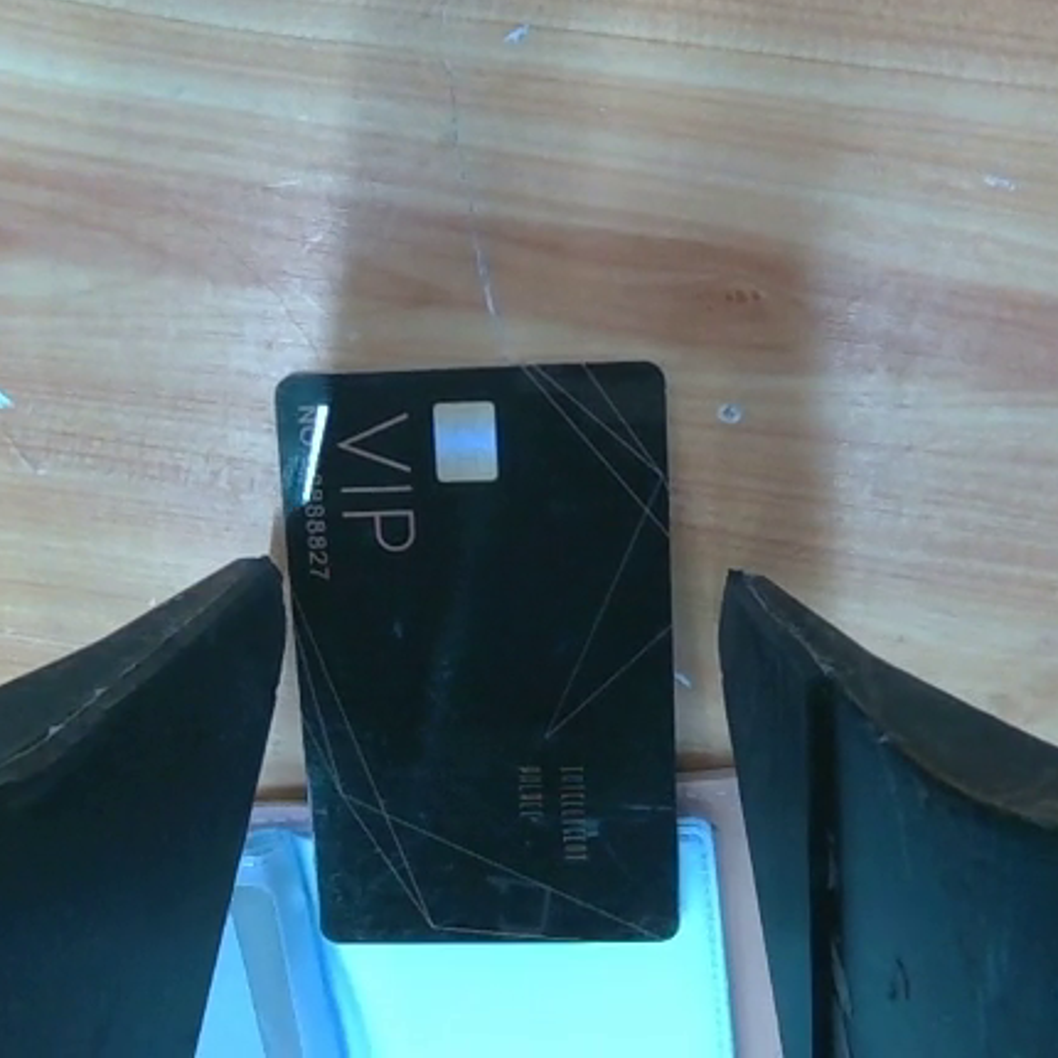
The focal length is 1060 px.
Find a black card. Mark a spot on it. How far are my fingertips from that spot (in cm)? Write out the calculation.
Where the fingertips would meet: pixel (495, 590), depth ≈ 14.9 cm
Black card: pixel (473, 478), depth ≈ 14.6 cm
Ahead = object depth - fingertip depth = 14.6 - 14.9 = -0.3 cm
Right of the fingertips ≈ -0.3 cm
Down from the fingertips ≈ -1.6 cm
Straight-line distance = sqrt(ahead^2 + right^2 + down^2) = sqrt((-0.3)^2 + (-0.3)^2 + (-1.6)^2) = 1.7 cm
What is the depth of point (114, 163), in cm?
14.0
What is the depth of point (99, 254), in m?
0.14
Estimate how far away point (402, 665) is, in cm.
15.0
